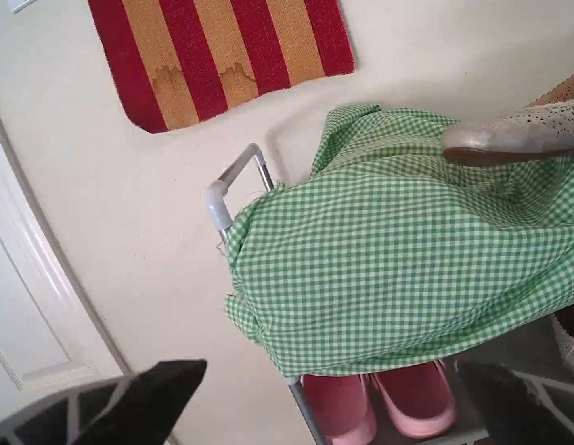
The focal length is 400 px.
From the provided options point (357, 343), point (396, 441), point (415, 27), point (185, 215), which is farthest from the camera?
point (185, 215)

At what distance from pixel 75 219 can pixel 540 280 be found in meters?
0.692

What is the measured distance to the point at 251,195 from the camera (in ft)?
2.074

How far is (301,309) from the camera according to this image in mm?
297

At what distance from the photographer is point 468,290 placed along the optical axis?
26.8 cm

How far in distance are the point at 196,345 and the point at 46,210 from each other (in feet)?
1.166

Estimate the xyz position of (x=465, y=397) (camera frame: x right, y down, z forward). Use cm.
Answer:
(22.6, 22.1, 45.4)

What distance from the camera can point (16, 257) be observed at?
2.552 feet

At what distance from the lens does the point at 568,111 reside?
0.263 metres

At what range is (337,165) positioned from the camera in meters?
0.375

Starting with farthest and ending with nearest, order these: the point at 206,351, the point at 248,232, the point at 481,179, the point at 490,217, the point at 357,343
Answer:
the point at 206,351, the point at 481,179, the point at 248,232, the point at 357,343, the point at 490,217

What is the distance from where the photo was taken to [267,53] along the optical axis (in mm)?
577

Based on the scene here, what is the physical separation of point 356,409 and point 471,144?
325mm

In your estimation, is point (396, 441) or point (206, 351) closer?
point (396, 441)

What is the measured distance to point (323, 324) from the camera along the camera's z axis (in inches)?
11.68

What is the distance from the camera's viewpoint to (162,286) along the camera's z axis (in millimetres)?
702

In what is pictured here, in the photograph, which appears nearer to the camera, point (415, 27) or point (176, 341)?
point (415, 27)

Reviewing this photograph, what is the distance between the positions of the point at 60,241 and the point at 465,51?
73.3 centimetres

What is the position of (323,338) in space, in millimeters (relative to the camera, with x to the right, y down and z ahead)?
(27, 90, 301)

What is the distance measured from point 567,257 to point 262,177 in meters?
0.422

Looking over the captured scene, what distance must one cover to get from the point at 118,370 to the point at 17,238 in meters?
0.326

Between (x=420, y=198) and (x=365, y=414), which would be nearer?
(x=420, y=198)

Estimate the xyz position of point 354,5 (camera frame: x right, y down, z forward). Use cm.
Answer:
(9.2, -31.2, 55.5)
